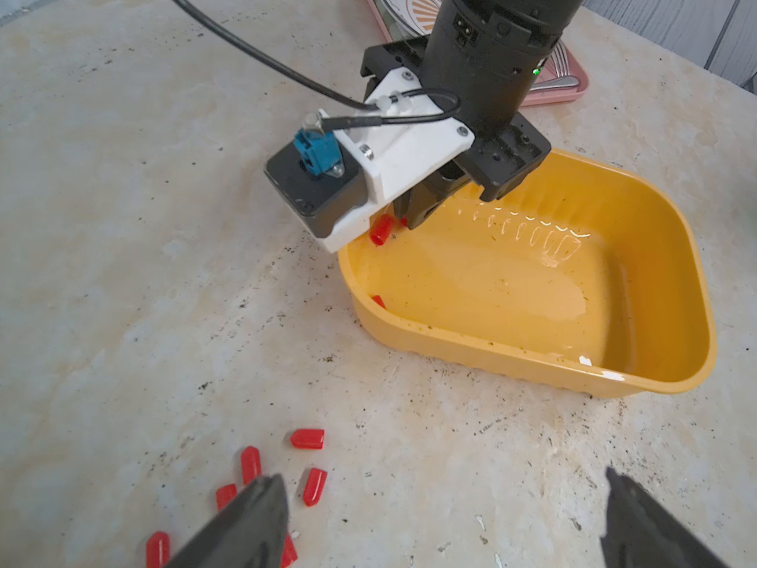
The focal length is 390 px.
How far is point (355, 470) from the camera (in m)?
0.221
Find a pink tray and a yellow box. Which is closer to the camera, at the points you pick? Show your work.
Pink tray: pixel (569, 93), depth ~ 43.2 cm
Yellow box: pixel (550, 286), depth ~ 30.9 cm
Compare the depths: 30.9 < 43.2
Closer: yellow box
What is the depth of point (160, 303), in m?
0.240
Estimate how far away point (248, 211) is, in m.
0.283
